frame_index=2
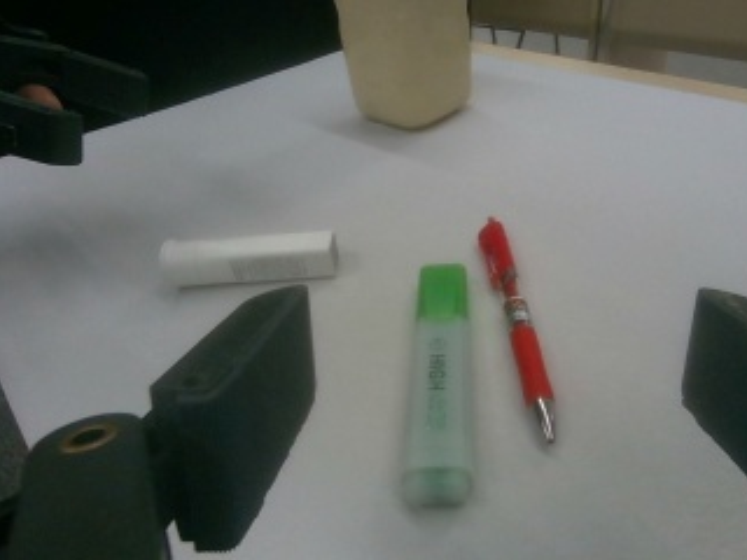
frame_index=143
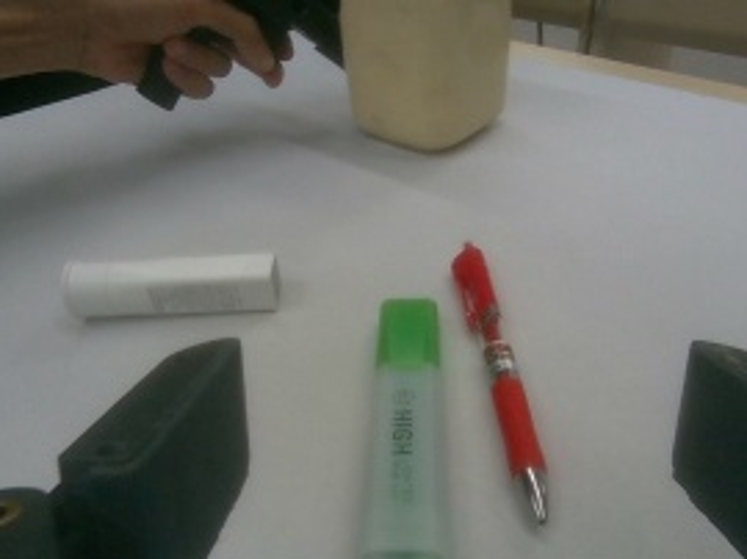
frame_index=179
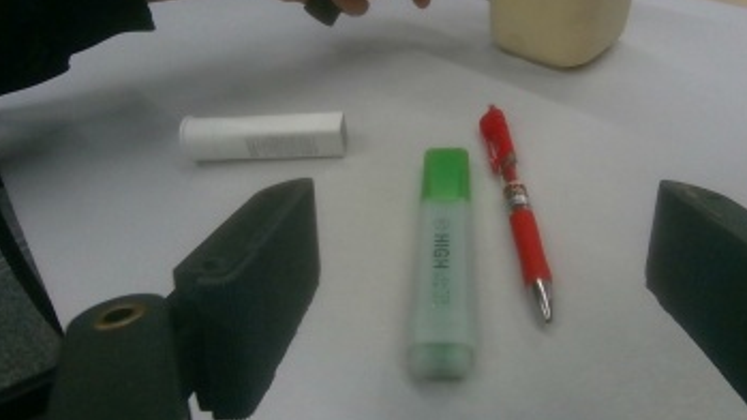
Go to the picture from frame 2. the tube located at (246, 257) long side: 9 centimeters
